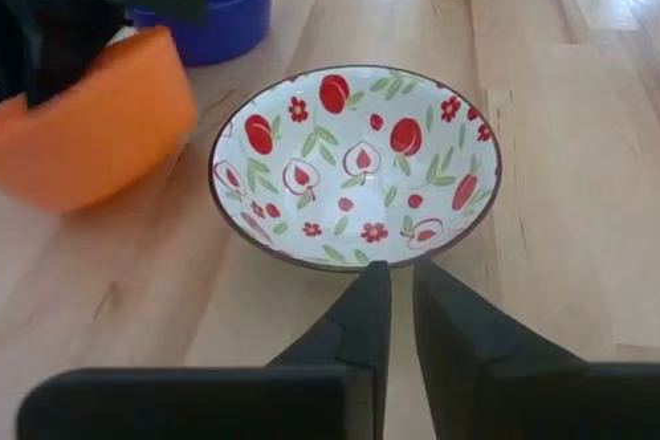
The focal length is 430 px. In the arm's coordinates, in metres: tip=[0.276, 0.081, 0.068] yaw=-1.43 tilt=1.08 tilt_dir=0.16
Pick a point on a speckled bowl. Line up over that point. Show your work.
Speckled bowl: pixel (355, 162)
Going straight down, the gripper lands at: (398, 391)
Error right in the image ≈ -0.018 m
Error up in the image ≈ 0.112 m
Image right, in the arm's axes = (cos(yaw), sin(yaw)) = (cos(-1.43), sin(-1.43)) = (0.140, -0.990)
Image up, in the arm's axes = (-sin(yaw), cos(yaw)) = (0.990, 0.140)
Move = error right × image right + error up × image up = -0.018 × (0.140, -0.990) + 0.112 × (0.990, 0.140) = (0.108, 0.034) m
New position = tip + move = (0.276, 0.081) + (0.108, 0.034) = (0.384, 0.115) m
Length of the move = √(0.108² + 0.034²) = 0.113 m
Lined up to begin with (within 0.02 m)? 0.113 ≥ 0.02, so no
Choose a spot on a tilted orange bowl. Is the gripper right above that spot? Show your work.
Tilted orange bowl: pixel (89, 114)
Going straight down, the gripper lands at: (398, 391)
Error right in the image ≈ -0.130 m
Error up in the image ≈ 0.091 m
Image right, in the arm's axes = (cos(yaw), sin(yaw)) = (cos(-1.43), sin(-1.43)) = (0.140, -0.990)
Image up, in the arm's axes = (-sin(yaw), cos(yaw)) = (0.990, 0.140)
Move = error right × image right + error up × image up = -0.130 × (0.140, -0.990) + 0.091 × (0.990, 0.140) = (0.072, 0.141) m
New position = tip + move = (0.276, 0.081) + (0.072, 0.141) = (0.348, 0.222) m
Length of the move = √(0.072² + 0.141²) = 0.158 m
Lined up (within 0.02 m)? 0.158 ≥ 0.02, so no
